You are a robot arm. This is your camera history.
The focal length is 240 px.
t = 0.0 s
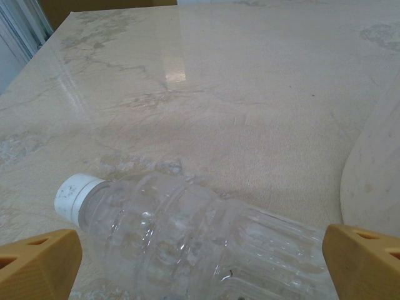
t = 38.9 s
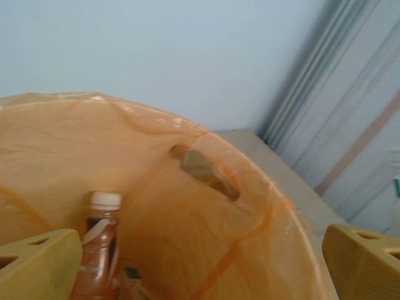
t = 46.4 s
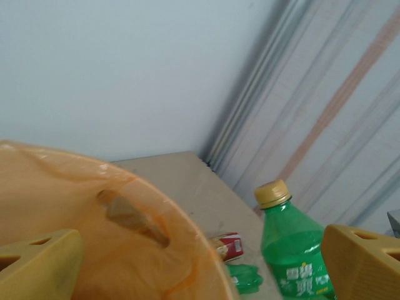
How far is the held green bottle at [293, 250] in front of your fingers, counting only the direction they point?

about 7.8 cm

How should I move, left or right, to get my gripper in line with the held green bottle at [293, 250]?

right

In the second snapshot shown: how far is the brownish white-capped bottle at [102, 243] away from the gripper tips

about 21.5 cm

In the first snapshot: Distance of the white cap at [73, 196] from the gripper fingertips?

about 8.5 cm

